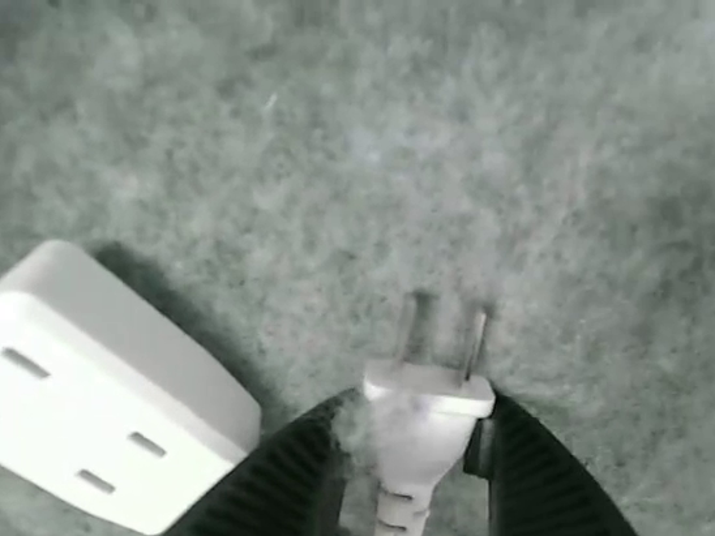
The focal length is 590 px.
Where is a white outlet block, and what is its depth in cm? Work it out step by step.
Pixel: (108, 391)
Edges: (30, 481), (164, 317)
Size in the image = √((164 − 30)² + (481 − 317)²) = 212 px
Real size ≈ 3.5 cm
Depth = focal length × real size / size in the image = 590 × 3.5 / 212 = 9.7 cm
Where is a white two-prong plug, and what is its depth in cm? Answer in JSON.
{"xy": [419, 437], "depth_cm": 11.2}
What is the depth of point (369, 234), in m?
0.10
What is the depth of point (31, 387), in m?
0.09
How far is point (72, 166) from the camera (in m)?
0.10
